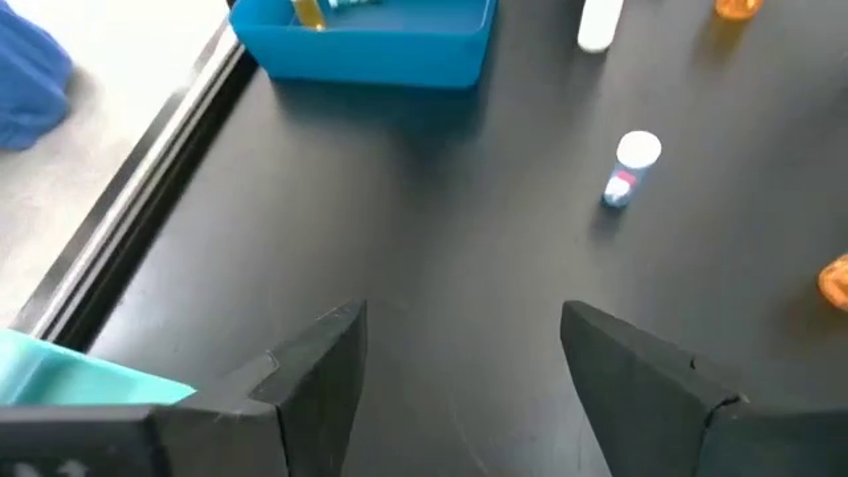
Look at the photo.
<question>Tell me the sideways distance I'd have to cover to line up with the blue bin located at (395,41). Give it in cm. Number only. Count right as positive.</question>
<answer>-4.0</answer>
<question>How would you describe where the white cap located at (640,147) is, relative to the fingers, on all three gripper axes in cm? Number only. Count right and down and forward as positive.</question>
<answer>(+13.6, -1.6, +20.4)</answer>
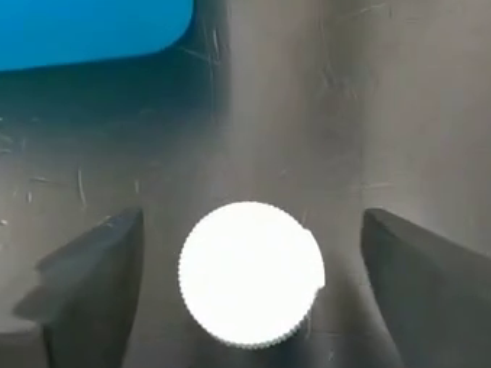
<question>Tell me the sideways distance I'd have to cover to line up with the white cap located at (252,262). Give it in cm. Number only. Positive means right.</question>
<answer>-0.3</answer>
